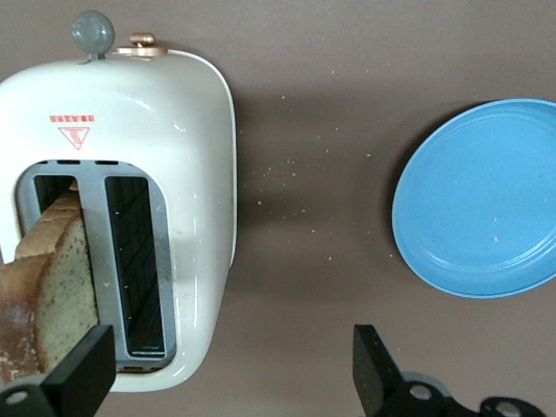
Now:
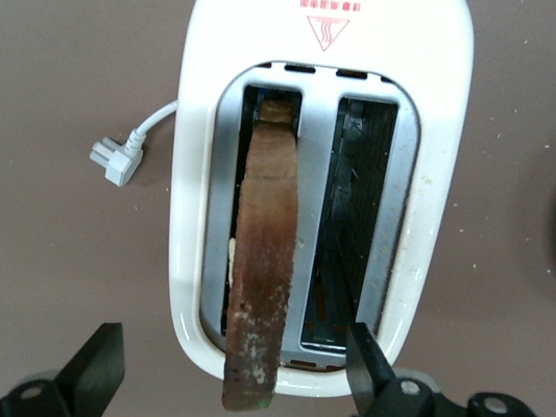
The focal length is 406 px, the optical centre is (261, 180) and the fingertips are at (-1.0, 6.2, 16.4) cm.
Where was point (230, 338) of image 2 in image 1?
[1, 375]
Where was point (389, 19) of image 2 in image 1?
[118, 123]
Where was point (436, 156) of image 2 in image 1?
[180, 214]
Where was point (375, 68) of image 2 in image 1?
[119, 159]
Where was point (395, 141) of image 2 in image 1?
[152, 205]
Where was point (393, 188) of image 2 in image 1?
[160, 238]
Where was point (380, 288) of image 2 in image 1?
[171, 309]
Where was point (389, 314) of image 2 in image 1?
[179, 327]
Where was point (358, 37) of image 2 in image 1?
[100, 137]
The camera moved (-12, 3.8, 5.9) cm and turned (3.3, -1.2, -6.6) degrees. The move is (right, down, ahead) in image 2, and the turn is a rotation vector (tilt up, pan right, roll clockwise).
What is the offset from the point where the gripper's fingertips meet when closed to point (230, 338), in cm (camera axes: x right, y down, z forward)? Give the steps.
In image 1: (1, 375)
Lens distortion: small
With the camera's turn undone = (1, 375) rotated by (-3.3, 1.2, 6.6) degrees = (-16, 370)
Parallax in x = -16 − 230 = -246 px
Pixels from centre = -16 − 261 = -277 px
Depth = (focal length × move right − pixels from centre × move ahead) ÷ parallax = (406 × (-12) − (-277) × 5.9) ÷ (-246) = (-4872 − (-1634.3)) ÷ (-246) = -3237.7 ÷ (-246) = 13.2 cm
Right of the camera = (x − centre x) × depth ÷ focal length = (230 − 261) × 13.2 ÷ 406 = -1.0 cm
Down from the camera = (y − centre y) × depth ÷ focal length = (338 − 180) × 13.2 ÷ 406 = 5.1 cm
Offset = (right, down, depth) − fingertips = (-1.0, 5.1, 13.2) − (-1.0, 6.2, 16.4) = (0.0, -1.1, -3.2) cm
If I closed now, would that point be between the fingertips? maybe
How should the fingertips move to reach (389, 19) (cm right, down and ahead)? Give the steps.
In image 1: (118, 123)
Lens distortion: small
With the camera's turn undone = (118, 123) rotated by (-3.3, 1.2, 6.6) degrees = (135, 132)
Parallax in x = 135 − 389 = -254 px
Pixels from centre = 135 − 261 = -126 px
Depth = (focal length × move right − pixels from centre × move ahead) ÷ parallax = (406 × (-12) − (-126) × 5.9) ÷ (-254) = (-4872 − (-743.4)) ÷ (-254) = -4128.6 ÷ (-254) = 16.3 cm
Right of the camera = (x − centre x) × depth ÷ focal length = (389 − 261) × 16.3 ÷ 406 = 5.1 cm
Down from the camera = (y − centre y) × depth ÷ focal length = (19 − 180) × 16.3 ÷ 406 = -6.5 cm
Offset = (right, down, depth) − fingertips = (5.1, -6.5, 16.3) − (-1.0, 6.2, 16.4) = (6.1, -12.7, -0.1) cm
If I closed now, would that point be between the fingertips? no
